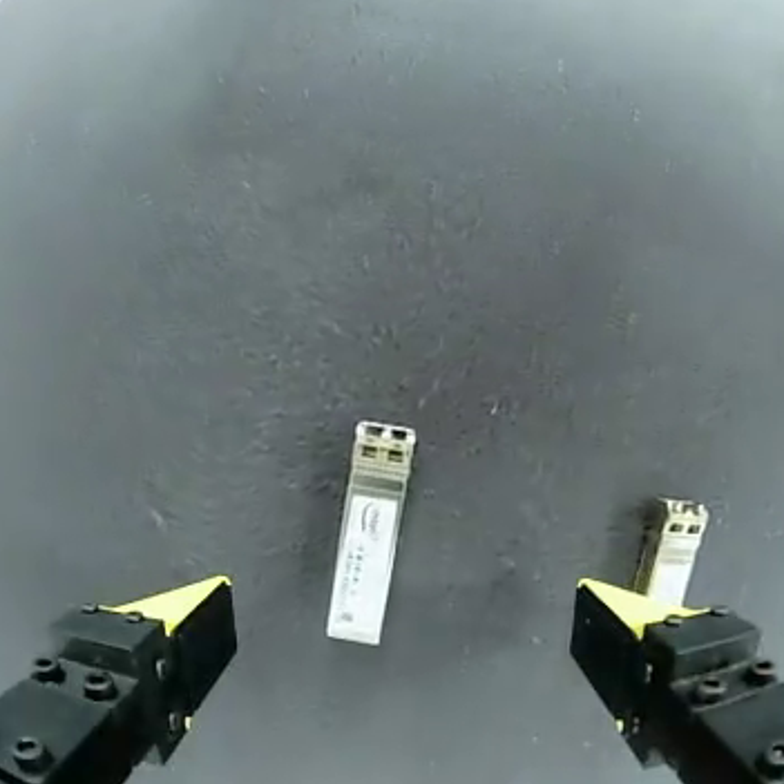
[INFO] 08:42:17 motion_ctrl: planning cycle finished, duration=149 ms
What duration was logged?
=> 149 ms
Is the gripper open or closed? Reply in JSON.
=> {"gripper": "open"}
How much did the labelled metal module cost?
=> Can't tell from the photo.
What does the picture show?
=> A black gripper with yellow-edged fingers is above a dark grey surface where two small metallic modules with white labels lie.
